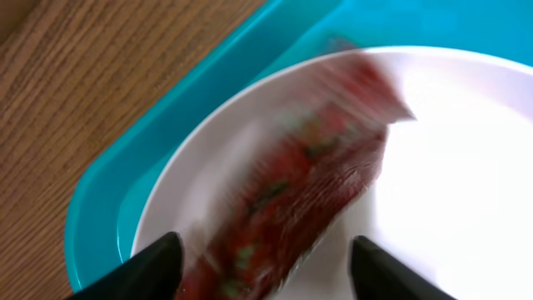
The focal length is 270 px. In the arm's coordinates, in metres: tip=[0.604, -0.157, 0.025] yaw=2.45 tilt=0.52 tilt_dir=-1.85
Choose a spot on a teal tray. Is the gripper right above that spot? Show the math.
Teal tray: pixel (485, 26)
Where the gripper would land: (270, 237)
Error right in the image ~ 0.078 m
Error up in the image ~ 0.081 m
Image right, in the arm's axes = (cos(yaw), sin(yaw)) = (cos(2.45), sin(2.45)) = (-0.770, 0.638)
Image up, in the arm's axes = (-sin(yaw), cos(yaw)) = (-0.638, -0.770)
Move = error right * image right + error up * image up = 0.078 * (-0.770, 0.638) + 0.081 * (-0.638, -0.770) = (-0.112, -0.013) m
New position = tip + move = (0.604, -0.157) + (-0.112, -0.013) = (0.492, -0.170) m
Length of the move = sqrt((-0.112)**2 + (-0.013)**2) = 0.113 m
Lined up (within 0.02 m)? 0.113 >= 0.02, so no
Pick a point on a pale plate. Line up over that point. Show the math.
Pale plate: pixel (443, 211)
Where the gripper would land: (270, 237)
Error right in the image ~ 0.064 m
Error up in the image ~ 0.012 m
Image right, in the arm's axes = (cos(yaw), sin(yaw)) = (cos(2.45), sin(2.45)) = (-0.770, 0.638)
Image up, in the arm's axes = (-sin(yaw), cos(yaw)) = (-0.638, -0.770)
Move = error right * image right + error up * image up = 0.064 * (-0.770, 0.638) + 0.012 * (-0.638, -0.770) = (-0.057, 0.032) m
New position = tip + move = (0.604, -0.157) + (-0.057, 0.032) = (0.547, -0.125) m
Length of the move = sqrt((-0.057)**2 + 0.032**2) = 0.065 m
Lined up already (within 0.02 m)? 0.065 >= 0.02, so no
